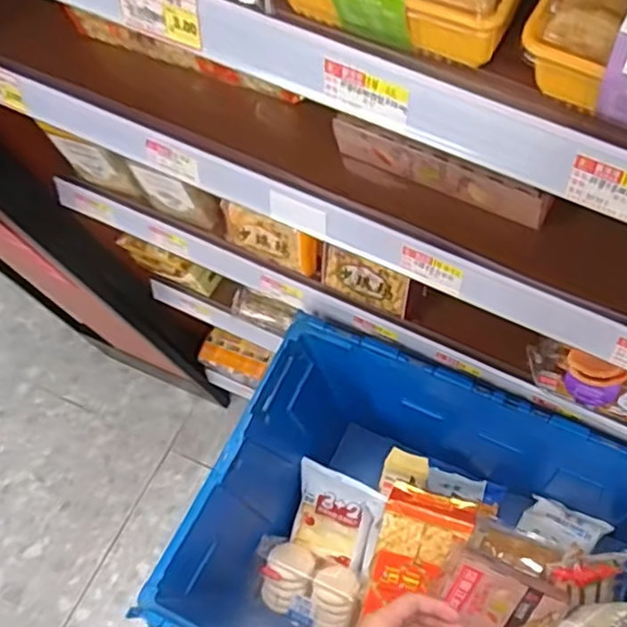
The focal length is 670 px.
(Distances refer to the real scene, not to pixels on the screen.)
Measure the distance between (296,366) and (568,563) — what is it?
463 mm

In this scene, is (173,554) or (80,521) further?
(80,521)

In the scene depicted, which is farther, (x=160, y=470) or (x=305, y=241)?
(x=160, y=470)

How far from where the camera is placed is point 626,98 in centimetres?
36.8

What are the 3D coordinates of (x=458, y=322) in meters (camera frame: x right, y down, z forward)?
(0.181, 0.013, 0.820)

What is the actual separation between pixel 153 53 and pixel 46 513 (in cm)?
127.2

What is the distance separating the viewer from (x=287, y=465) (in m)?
0.97

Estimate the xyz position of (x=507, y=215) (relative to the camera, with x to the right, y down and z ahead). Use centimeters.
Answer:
(18.0, -8.8, 61.8)

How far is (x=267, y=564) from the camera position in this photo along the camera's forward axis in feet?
3.08

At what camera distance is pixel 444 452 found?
101.7 cm

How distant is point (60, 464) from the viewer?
175.4cm

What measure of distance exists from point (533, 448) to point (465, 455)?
113 millimetres

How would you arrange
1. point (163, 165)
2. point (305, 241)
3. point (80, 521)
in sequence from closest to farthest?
point (163, 165)
point (305, 241)
point (80, 521)

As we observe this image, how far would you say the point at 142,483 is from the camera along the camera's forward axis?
1.69 meters

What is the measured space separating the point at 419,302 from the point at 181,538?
1.317 ft

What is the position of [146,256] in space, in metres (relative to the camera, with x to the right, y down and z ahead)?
(-0.272, -0.083, 1.265)

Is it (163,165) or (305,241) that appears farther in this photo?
(305,241)

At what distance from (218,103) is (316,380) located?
353mm

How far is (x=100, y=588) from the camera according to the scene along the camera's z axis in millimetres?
1583

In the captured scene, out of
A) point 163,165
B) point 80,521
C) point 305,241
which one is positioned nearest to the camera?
point 163,165

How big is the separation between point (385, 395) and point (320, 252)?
9.76 inches

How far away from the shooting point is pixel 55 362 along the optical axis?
6.174ft

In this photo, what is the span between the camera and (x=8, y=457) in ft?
5.87
